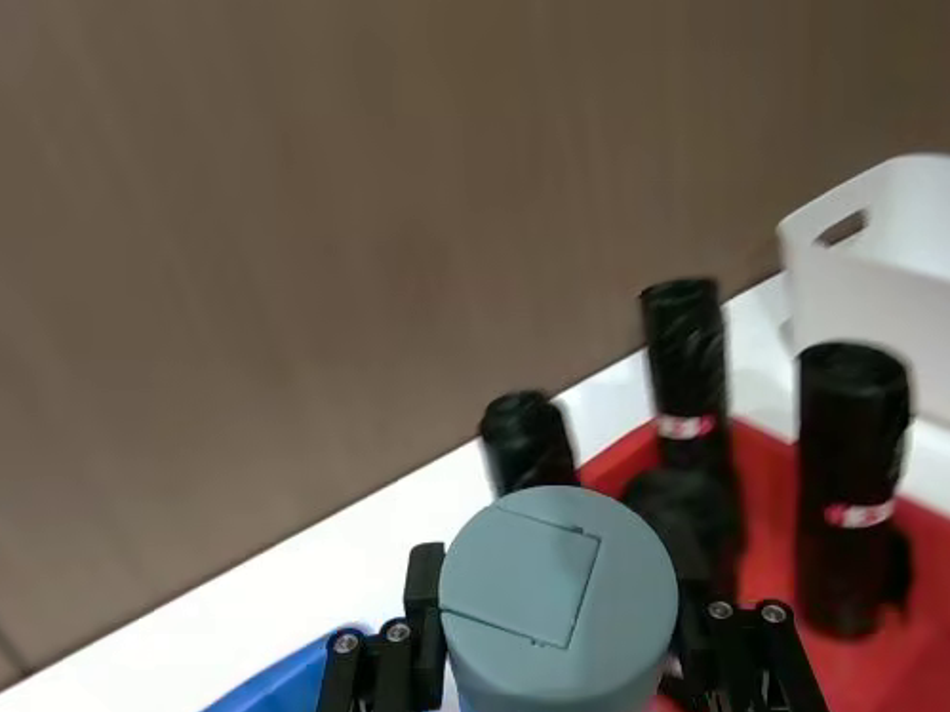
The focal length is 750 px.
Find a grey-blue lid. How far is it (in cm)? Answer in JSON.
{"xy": [554, 581], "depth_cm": 16.3}
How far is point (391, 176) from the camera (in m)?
0.485
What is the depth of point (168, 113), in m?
0.403
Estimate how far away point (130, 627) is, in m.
0.483
